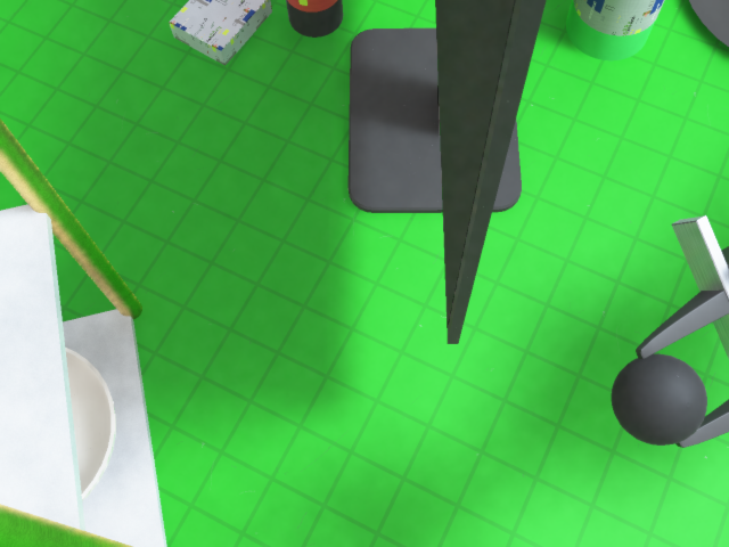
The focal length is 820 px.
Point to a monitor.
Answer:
(469, 125)

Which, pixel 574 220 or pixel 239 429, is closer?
pixel 239 429

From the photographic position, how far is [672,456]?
704 mm

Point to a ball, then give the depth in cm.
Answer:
(658, 399), 34.3 cm

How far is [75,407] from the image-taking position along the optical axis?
0.72 m

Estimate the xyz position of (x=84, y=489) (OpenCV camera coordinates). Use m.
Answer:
(-0.229, 0.176, 0.671)

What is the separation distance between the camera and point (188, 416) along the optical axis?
72.8cm

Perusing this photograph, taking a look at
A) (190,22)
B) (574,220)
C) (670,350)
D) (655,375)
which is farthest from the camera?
(190,22)

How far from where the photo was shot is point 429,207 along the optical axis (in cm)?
79.4

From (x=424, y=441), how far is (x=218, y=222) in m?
0.29

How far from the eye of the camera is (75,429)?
712mm

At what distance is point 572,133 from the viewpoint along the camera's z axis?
0.83 meters

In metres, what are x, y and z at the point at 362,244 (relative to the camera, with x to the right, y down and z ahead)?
(-0.002, -0.028, 0.791)

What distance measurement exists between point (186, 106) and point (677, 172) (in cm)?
50.4

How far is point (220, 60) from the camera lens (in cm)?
87.4

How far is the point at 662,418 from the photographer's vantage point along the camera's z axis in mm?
343

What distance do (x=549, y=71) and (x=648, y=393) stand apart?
0.59 m

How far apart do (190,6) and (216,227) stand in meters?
0.26

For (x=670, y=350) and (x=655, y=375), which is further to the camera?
(x=670, y=350)
